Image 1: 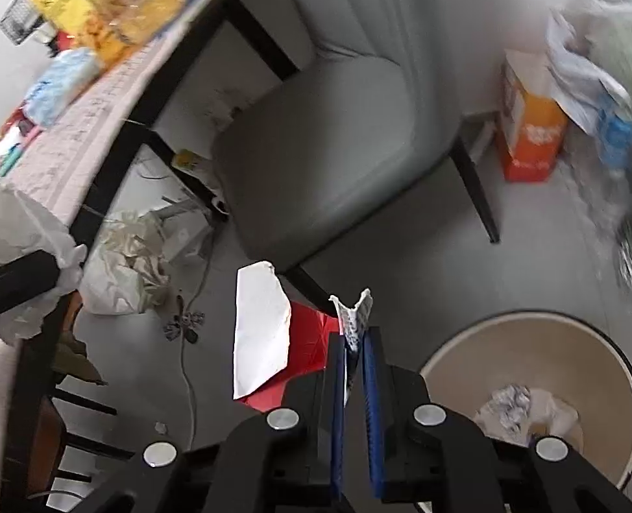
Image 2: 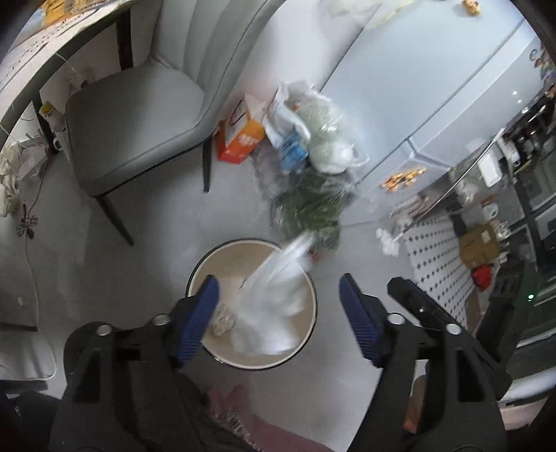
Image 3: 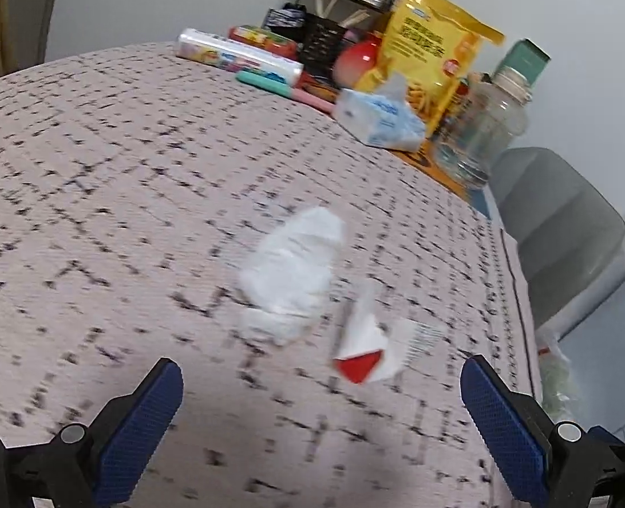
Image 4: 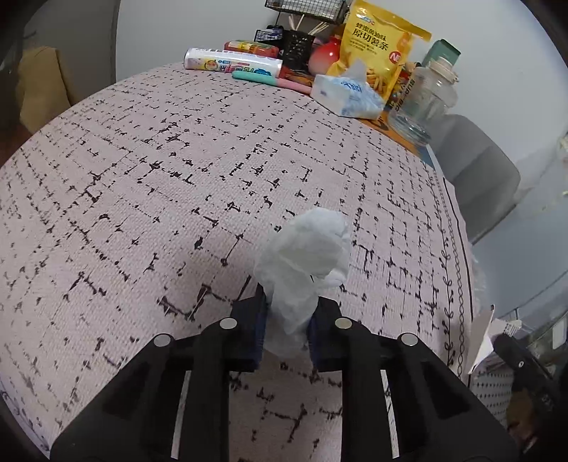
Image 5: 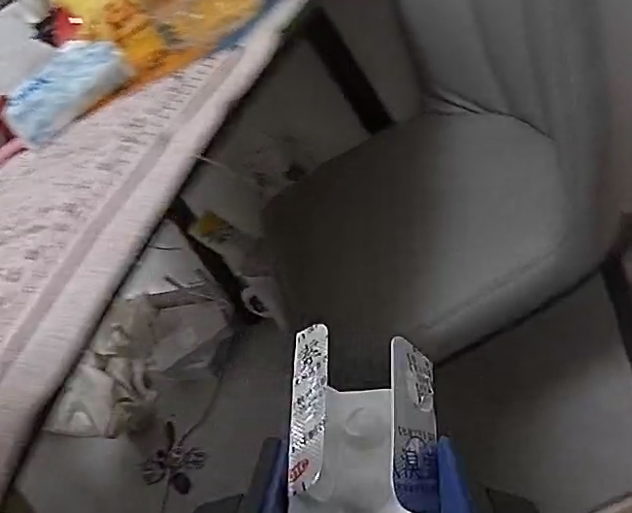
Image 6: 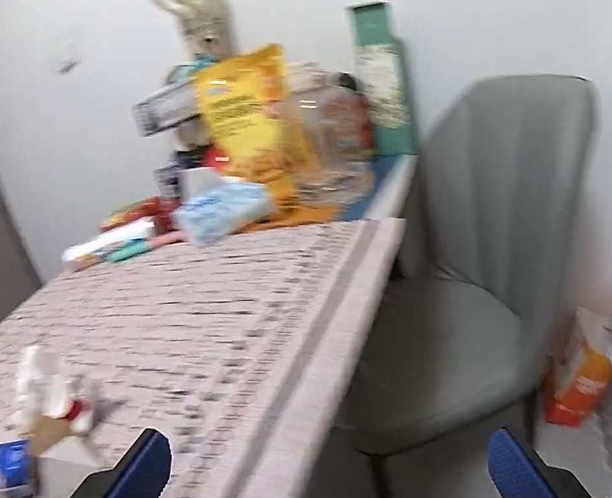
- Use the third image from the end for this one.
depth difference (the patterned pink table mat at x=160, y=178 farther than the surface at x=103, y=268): 5.5cm
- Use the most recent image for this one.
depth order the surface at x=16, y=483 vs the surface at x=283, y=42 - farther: the surface at x=283, y=42
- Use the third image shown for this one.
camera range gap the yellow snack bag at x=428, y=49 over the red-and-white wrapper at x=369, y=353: 36.7cm
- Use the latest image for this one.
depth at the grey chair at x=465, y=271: 87.1cm
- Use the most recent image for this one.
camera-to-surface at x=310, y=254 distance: 47.0cm
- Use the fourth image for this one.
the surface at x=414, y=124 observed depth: 38.2cm
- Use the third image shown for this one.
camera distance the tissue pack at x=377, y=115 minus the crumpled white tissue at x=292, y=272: 27.0cm
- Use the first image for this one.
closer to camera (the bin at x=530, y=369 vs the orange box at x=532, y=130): the bin
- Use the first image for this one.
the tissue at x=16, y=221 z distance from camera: 14.5cm
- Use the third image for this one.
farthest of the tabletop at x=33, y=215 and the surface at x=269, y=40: the surface at x=269, y=40
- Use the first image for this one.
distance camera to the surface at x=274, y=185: 63.0cm
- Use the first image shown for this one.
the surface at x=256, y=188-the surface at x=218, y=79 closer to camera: the surface at x=256, y=188
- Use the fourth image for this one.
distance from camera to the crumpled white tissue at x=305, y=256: 9.5cm
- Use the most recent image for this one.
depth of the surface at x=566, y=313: 93.6cm
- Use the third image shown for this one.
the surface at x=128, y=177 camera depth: 23.5cm
